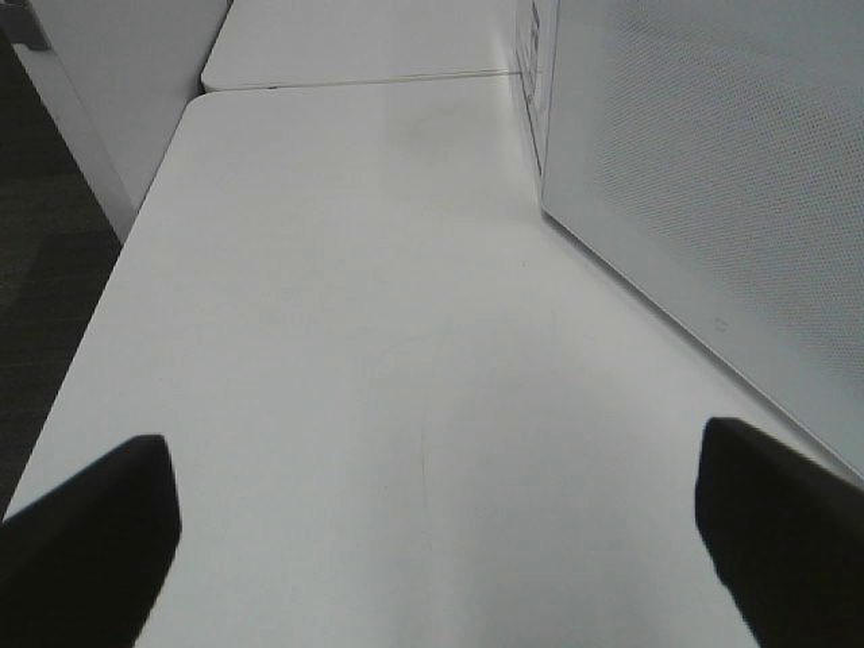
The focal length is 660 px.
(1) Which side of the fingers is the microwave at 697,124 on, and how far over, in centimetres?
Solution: 15.2 centimetres to the right
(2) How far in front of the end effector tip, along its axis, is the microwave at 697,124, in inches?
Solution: about 10.9 inches
